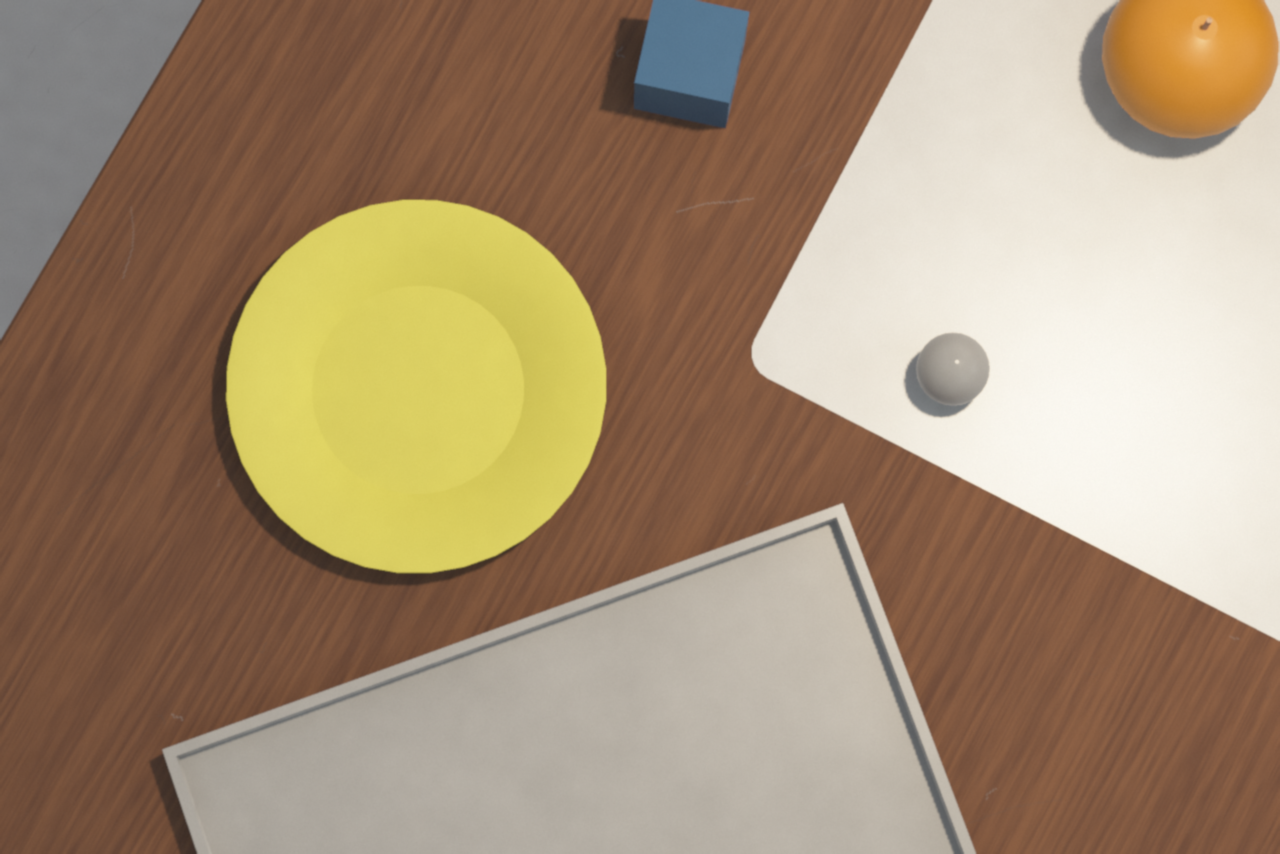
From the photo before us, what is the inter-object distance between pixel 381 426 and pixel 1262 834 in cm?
41.0

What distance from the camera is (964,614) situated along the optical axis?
1372 millimetres

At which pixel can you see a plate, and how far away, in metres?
(416,386), 1.382 metres

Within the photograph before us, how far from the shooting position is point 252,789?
1353 millimetres

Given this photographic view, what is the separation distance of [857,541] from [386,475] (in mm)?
202

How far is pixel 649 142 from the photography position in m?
1.406

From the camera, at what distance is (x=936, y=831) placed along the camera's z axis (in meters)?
1.353

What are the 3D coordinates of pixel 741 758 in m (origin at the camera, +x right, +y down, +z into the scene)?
(0.043, 0.139, 1.357)

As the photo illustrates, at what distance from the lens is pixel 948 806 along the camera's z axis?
1.345 metres

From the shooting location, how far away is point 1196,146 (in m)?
1.408

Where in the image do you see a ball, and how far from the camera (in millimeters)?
[953, 368], 1358 millimeters

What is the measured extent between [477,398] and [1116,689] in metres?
0.298

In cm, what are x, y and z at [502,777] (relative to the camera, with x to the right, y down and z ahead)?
(-5.8, 14.7, 135.5)

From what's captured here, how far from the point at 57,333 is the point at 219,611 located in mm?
140

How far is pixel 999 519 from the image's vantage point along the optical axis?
1.379m

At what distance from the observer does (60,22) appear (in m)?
2.089
